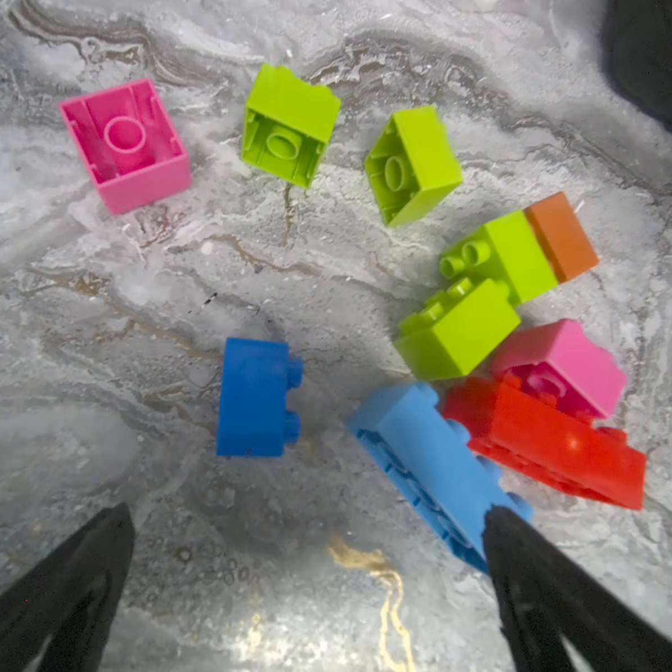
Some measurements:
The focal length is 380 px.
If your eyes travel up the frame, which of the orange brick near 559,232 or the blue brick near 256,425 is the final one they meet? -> The orange brick
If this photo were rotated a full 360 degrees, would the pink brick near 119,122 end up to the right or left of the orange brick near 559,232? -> Left
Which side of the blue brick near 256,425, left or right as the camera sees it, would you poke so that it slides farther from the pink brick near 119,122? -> Left
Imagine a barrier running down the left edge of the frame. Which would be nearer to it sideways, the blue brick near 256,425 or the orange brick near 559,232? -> The blue brick
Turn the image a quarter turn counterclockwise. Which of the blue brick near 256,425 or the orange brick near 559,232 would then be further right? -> The blue brick
